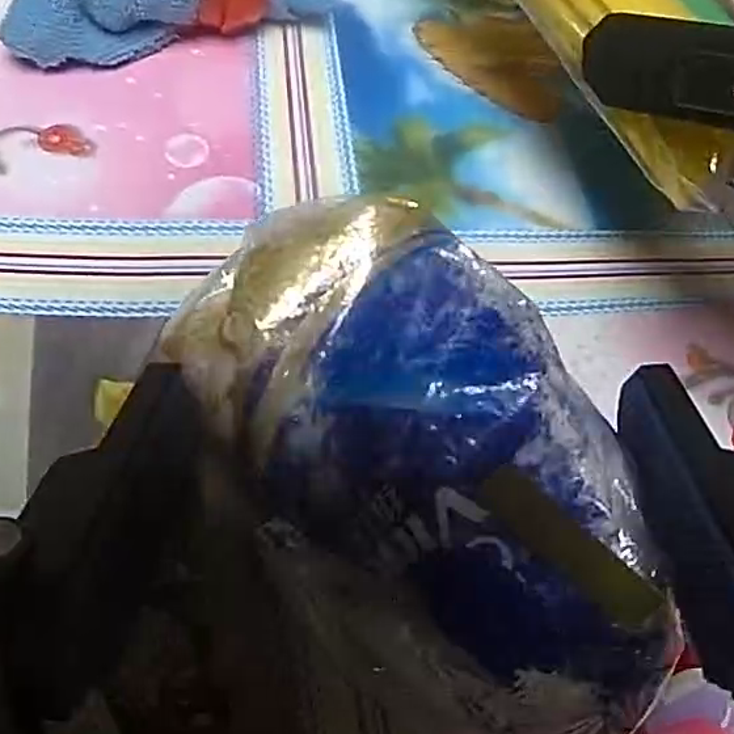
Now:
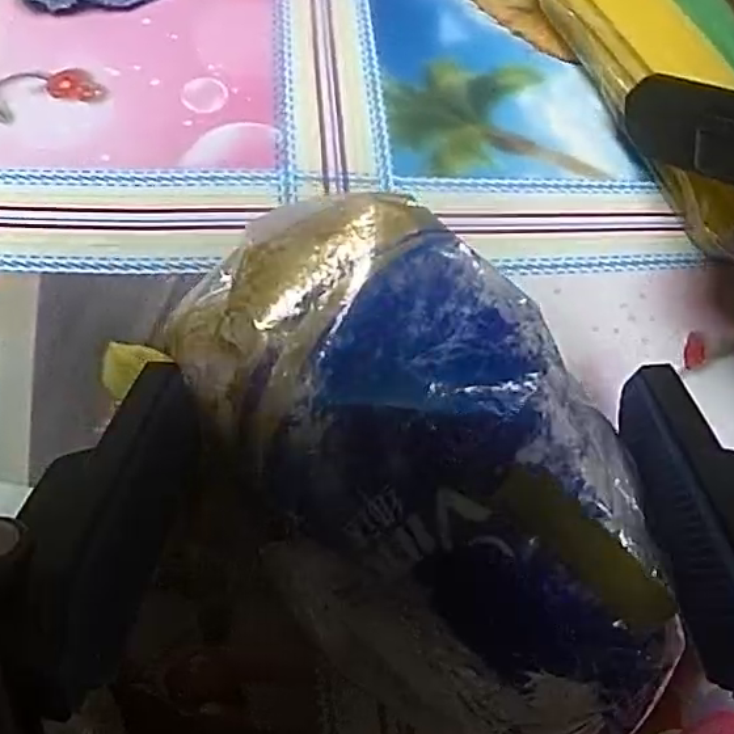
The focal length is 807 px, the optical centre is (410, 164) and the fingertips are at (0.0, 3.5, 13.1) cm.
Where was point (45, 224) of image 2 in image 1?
[39, 270]
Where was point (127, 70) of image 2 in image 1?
[114, 126]
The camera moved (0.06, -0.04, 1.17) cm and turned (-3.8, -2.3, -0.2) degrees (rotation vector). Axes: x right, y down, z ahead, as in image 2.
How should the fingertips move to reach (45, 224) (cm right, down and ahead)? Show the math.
Match in image 1: (39, 270)
Lens distortion: too large to triangulate
Estimated depth: about 14.2 cm
Right of the camera: about -6.9 cm
Down from the camera: about 1.2 cm
From the fingertips = (right, down, depth) - fingertips = (-6.9, 1.2, 14.2) - (0.0, 3.5, 13.1) = (-6.9, -2.3, 1.1) cm
Between the fingers? no
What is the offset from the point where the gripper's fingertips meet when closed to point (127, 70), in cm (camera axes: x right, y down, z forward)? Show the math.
Match in image 1: (114, 126)
Lens distortion: small
With the camera's turn undone = (114, 126) rotated by (3.8, 2.3, 0.2) degrees = (149, 72)
Parallax in x = 149 - 127 = 22 px
Pixels from centre = 149 - 410 = -261 px
Depth = (focal length * move right - pixels from centre * move ahead) / parallax = (807 * 0.06 - (-261) * 1.17) / 22 = (48.42 - (-305.37)) / 22 = 353.79 / 22 = 16.1 cm
Right of the camera: about -5.9 cm
Down from the camera: about -2.0 cm
From the fingertips = (right, down, depth) - fingertips = (-5.9, -2.0, 16.1) - (0.0, 3.5, 13.1) = (-5.9, -5.5, 3.0) cm
Between the fingers? no
